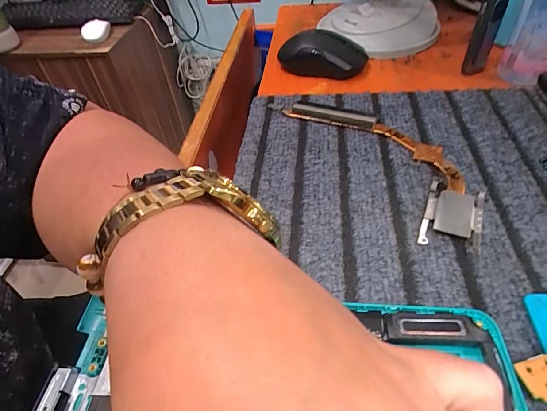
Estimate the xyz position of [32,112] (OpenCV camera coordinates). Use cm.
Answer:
(-16.3, -6.3, 23.8)

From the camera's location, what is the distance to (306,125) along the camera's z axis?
0.334 metres

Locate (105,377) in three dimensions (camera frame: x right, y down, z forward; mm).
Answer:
(-89, 90, 185)

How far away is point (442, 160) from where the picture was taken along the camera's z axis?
28.2 cm

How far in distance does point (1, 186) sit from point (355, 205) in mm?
230

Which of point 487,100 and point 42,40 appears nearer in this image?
point 487,100

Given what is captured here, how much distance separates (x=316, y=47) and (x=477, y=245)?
0.890ft

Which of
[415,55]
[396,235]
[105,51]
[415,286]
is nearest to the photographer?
[415,286]

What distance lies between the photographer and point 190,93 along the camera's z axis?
1425 millimetres

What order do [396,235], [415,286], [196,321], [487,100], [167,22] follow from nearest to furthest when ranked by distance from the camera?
[196,321] < [415,286] < [396,235] < [487,100] < [167,22]

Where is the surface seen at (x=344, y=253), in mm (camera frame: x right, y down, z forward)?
(46, 32, 230)

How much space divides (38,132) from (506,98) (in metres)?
0.398

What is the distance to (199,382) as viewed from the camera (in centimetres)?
8.5

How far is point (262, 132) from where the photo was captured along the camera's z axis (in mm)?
336

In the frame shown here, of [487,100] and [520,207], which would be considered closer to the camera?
[520,207]

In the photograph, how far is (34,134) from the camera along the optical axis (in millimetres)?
234

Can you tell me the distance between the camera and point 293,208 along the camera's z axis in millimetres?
261

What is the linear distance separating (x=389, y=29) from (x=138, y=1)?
1.028m

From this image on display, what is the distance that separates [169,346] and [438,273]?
17.8 cm

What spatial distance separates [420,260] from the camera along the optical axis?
0.727 feet

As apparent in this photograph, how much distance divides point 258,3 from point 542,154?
1.505 m

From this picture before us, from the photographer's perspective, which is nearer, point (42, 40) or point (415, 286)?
point (415, 286)

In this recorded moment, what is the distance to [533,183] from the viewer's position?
259mm
